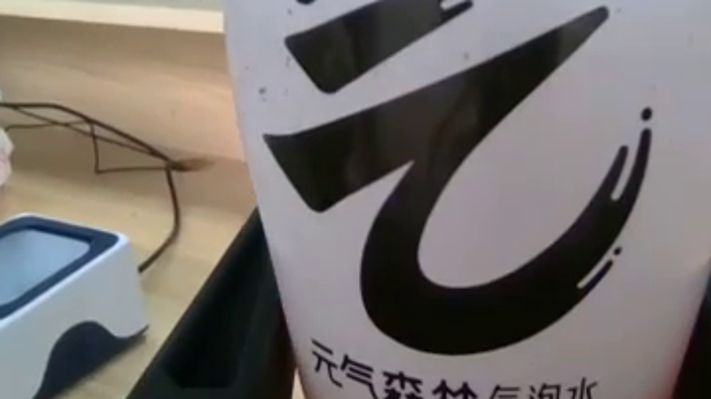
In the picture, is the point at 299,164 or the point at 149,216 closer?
the point at 299,164

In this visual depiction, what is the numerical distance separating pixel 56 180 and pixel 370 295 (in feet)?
2.296

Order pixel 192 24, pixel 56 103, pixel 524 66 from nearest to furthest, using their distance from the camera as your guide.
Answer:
pixel 524 66 → pixel 192 24 → pixel 56 103

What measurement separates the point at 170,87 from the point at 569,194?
2.457 ft

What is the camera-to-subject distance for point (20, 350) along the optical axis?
1.122 feet

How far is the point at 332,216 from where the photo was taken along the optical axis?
7.4 cm

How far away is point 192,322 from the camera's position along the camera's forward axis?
3.58 inches

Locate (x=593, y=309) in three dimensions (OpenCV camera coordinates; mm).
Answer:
(28, 13, 72)

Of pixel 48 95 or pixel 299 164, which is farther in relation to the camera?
pixel 48 95

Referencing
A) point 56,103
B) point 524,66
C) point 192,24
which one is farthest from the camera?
point 56,103

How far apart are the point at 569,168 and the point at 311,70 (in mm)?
29

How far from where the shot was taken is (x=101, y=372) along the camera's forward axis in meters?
0.390

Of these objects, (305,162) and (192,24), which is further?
(192,24)

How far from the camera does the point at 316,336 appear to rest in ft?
0.278

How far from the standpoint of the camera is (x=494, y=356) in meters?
0.074

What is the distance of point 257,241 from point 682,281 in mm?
64

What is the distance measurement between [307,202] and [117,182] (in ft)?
2.178

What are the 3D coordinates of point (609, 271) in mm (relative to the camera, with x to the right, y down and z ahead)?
(29, 8, 70)

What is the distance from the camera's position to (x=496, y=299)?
0.232 ft

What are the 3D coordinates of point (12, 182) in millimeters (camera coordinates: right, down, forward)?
(-347, -16, 698)

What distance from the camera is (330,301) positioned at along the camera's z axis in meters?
0.080

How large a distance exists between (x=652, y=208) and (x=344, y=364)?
43mm

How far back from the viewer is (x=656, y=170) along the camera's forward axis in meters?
0.065
